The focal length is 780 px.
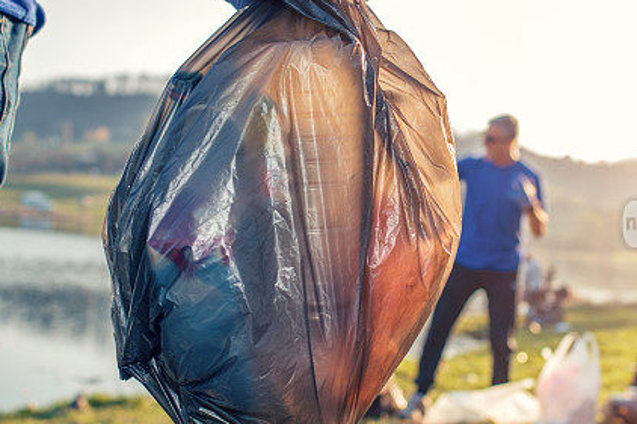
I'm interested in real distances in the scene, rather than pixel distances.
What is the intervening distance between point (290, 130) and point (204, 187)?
0.16m

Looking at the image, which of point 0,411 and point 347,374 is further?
point 0,411

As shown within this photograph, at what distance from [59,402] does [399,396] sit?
20.8ft

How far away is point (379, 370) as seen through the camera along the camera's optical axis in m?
1.32

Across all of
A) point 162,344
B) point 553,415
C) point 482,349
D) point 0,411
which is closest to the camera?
point 162,344

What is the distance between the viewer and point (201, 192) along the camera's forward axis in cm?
119

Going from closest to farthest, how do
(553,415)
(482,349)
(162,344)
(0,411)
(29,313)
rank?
(162,344), (553,415), (0,411), (482,349), (29,313)

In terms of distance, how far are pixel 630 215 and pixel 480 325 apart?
12982mm

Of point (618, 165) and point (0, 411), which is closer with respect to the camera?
point (618, 165)

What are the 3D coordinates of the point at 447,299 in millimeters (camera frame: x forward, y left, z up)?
(5379, -896, -607)

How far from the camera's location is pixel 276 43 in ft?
4.23

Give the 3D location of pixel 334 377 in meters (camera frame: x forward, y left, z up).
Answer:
(1.22, -0.03, -0.26)

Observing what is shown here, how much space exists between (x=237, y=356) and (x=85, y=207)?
71.9 m

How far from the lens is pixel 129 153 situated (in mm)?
1341

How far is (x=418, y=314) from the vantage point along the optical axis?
1360mm

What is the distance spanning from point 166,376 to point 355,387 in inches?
12.0

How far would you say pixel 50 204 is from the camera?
7154 cm

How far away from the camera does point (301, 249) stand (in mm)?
1199

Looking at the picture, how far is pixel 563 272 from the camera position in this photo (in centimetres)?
3654

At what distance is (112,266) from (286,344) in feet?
1.04

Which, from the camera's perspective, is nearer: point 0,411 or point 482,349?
point 0,411

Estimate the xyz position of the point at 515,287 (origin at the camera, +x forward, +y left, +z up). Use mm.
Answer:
(5448, -1389, -532)

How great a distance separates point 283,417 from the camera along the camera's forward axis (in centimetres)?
121
